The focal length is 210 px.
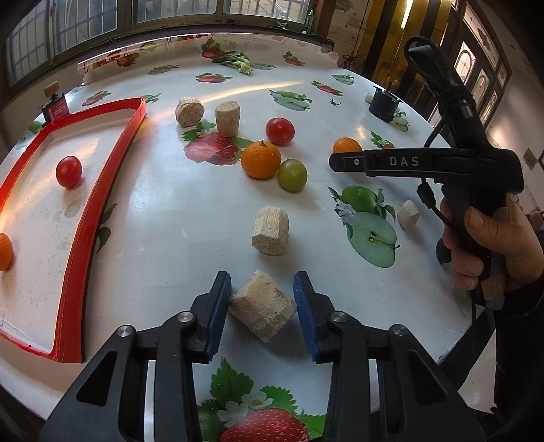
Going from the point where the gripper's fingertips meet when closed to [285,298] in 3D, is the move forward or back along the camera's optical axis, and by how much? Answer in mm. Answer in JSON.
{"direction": "back", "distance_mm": 26}

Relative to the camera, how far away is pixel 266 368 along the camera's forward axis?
0.325 ft

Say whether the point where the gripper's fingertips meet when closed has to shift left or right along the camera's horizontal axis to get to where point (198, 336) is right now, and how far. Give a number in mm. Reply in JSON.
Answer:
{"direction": "left", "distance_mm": 24}

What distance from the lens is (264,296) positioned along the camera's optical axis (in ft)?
0.34

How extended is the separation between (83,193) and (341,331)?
8.94 inches

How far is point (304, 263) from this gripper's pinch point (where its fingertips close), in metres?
0.03

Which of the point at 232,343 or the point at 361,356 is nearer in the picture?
the point at 361,356

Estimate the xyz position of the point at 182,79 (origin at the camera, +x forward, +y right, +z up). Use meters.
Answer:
(0.337, -0.164, 0.299)

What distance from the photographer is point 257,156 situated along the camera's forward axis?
165mm

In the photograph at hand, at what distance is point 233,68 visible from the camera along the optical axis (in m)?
0.41

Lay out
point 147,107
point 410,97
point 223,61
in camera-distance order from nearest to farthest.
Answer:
1. point 147,107
2. point 223,61
3. point 410,97

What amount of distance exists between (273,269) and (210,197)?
76 millimetres

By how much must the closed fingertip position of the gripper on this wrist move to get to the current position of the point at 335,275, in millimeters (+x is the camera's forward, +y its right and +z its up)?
(10, 53, -3)

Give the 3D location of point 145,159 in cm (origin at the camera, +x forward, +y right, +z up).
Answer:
(18.3, -11.7, 6.4)

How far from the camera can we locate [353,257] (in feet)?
0.50

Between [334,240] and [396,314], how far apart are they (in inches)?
3.17

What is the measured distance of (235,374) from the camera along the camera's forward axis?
0.10 meters

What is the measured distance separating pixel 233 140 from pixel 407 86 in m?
1.57

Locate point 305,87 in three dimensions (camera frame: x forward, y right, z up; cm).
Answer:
(37.9, 9.7, 29.4)

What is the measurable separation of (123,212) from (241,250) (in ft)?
0.34

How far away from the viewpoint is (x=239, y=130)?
230 millimetres

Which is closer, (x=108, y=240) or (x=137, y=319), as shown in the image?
(x=137, y=319)

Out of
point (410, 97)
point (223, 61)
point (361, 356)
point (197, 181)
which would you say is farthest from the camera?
point (410, 97)

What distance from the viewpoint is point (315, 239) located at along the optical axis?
15.6 cm

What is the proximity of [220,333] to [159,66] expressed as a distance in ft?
2.15

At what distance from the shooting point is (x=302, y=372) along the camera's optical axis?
99mm

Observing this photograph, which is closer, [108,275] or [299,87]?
[108,275]
